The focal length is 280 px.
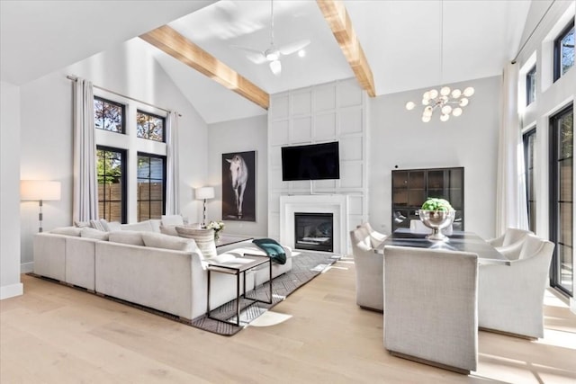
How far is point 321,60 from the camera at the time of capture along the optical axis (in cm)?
564

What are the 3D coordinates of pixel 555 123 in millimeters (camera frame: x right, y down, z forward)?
(3353, -856, 3533)

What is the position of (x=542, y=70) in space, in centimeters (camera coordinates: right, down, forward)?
(333, -159, 369)

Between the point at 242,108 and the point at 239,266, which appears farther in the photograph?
the point at 242,108

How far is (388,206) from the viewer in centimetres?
575

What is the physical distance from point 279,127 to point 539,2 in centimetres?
472

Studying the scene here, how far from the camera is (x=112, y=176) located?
231 inches

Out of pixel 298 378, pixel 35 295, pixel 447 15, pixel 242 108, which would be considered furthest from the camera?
pixel 242 108

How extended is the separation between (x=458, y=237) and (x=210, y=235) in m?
2.78

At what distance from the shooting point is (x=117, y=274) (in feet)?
10.4

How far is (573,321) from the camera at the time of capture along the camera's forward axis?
2.70m

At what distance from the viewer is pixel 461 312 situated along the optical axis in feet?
6.13

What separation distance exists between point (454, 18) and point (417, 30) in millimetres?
533

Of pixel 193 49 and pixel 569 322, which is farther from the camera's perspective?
pixel 193 49

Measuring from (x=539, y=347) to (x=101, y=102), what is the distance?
7340 mm

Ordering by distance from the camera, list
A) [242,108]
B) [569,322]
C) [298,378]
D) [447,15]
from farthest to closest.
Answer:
1. [242,108]
2. [447,15]
3. [569,322]
4. [298,378]

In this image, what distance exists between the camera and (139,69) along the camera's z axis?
20.3 feet

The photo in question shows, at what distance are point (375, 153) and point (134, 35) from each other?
15.5 ft

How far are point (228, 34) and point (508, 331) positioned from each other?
6.05 metres

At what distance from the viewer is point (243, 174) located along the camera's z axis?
752 centimetres

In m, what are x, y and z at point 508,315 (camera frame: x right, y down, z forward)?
(1.89, 1.06, 2.42)

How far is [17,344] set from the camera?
229cm
